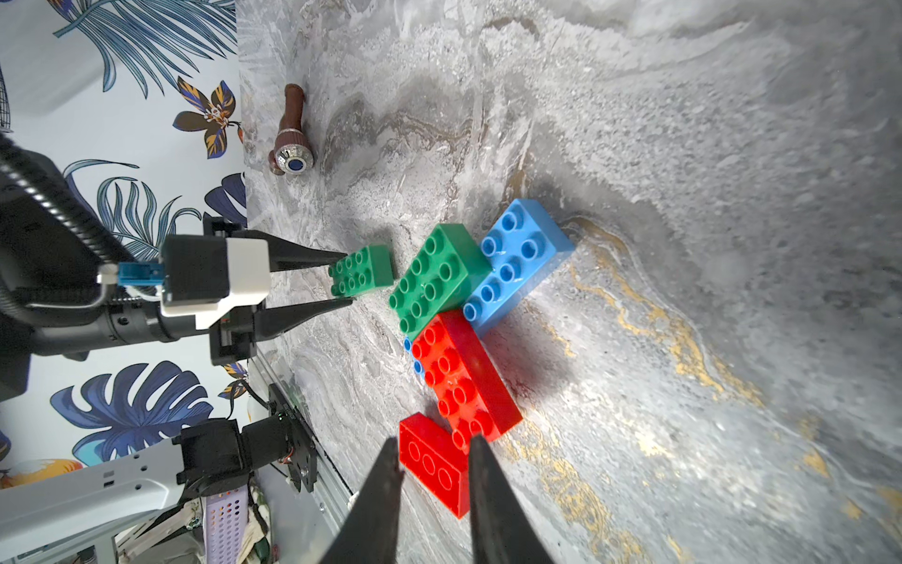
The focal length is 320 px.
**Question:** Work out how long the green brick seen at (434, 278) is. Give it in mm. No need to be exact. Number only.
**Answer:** 65

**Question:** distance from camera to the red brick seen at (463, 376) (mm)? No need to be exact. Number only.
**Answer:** 159

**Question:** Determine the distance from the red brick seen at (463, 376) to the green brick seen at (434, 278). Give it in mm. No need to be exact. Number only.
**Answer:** 49

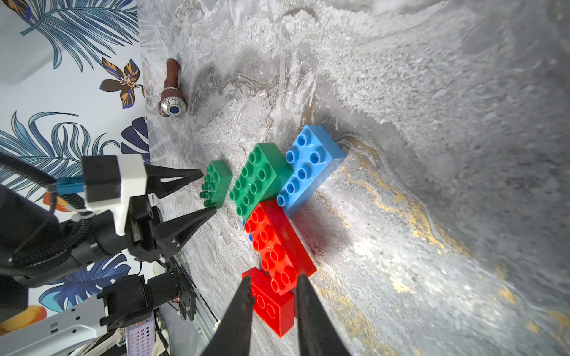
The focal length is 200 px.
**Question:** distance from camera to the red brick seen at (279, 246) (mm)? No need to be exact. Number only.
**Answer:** 147

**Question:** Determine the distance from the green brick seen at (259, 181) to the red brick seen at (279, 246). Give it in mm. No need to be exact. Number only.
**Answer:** 48

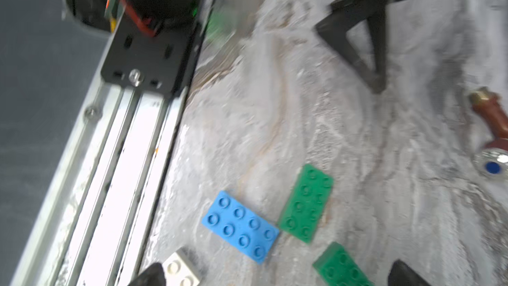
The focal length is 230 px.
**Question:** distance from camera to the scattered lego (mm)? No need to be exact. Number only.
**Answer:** 214

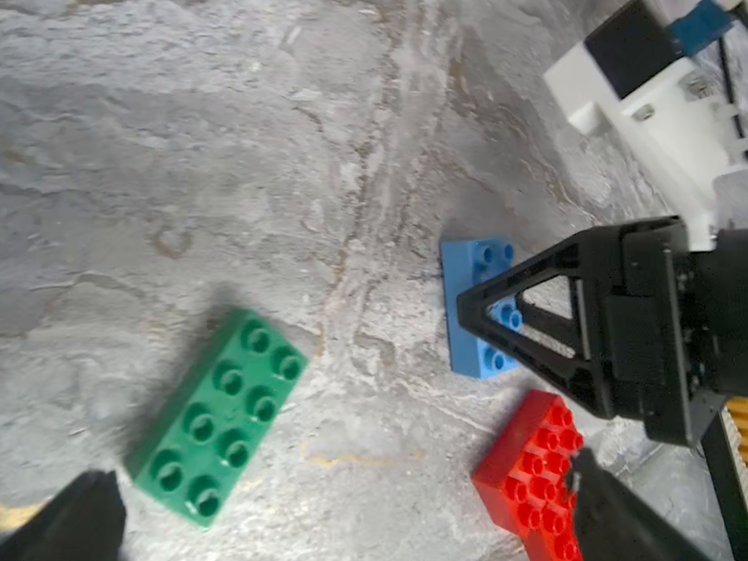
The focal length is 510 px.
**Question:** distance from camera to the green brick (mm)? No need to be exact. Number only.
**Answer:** 179

